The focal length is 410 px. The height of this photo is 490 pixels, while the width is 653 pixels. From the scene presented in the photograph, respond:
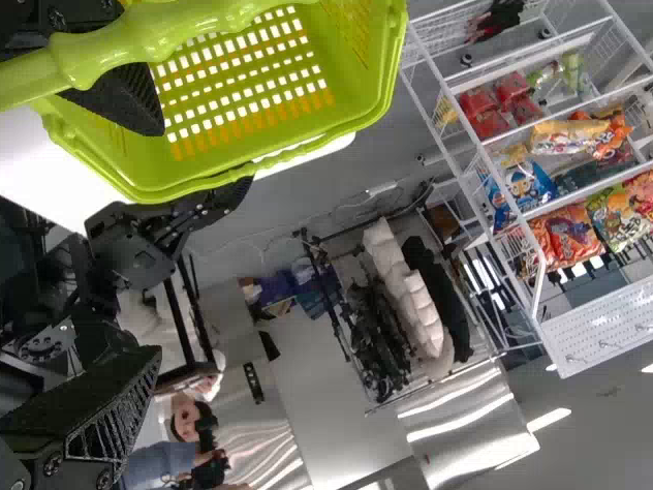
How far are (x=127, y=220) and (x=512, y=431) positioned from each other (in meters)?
3.923

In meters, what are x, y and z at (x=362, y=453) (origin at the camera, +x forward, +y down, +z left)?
(4.534, 2.326, -0.397)

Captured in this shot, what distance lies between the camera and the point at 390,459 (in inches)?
176.78

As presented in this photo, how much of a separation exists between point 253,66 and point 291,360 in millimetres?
4741

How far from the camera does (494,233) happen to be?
1.499 m

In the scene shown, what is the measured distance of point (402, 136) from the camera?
2602 mm

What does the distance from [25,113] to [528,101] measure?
1.569m

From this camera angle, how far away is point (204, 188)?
1.270 feet

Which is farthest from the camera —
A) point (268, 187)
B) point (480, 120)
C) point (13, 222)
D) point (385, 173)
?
point (385, 173)

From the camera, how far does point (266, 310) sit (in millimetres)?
4496

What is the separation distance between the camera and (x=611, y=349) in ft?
4.581

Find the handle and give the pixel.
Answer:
(131, 42)

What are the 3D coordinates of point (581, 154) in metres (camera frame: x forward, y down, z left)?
(1.648, -0.372, -1.046)

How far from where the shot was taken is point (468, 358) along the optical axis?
11.322 feet

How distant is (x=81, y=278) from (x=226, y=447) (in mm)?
3587

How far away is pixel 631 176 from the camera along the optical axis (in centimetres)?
142.0

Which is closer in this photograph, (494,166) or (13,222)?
(13,222)

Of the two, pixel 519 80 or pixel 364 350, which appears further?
pixel 364 350
